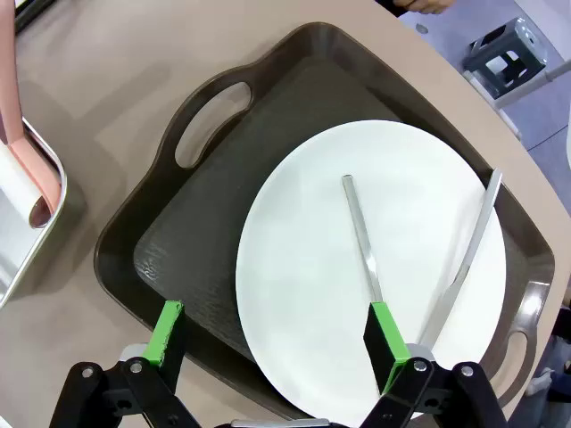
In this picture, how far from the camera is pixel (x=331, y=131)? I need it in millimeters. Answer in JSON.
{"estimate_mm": 246}
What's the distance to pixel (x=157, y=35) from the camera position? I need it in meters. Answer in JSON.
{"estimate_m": 0.248}
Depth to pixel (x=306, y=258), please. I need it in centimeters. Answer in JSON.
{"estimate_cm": 24.1}
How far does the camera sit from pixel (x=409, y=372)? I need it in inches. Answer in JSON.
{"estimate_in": 3.5}
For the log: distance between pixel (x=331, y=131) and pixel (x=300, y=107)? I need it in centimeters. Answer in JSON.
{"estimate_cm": 4.2}
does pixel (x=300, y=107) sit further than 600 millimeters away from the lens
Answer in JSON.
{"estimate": false}
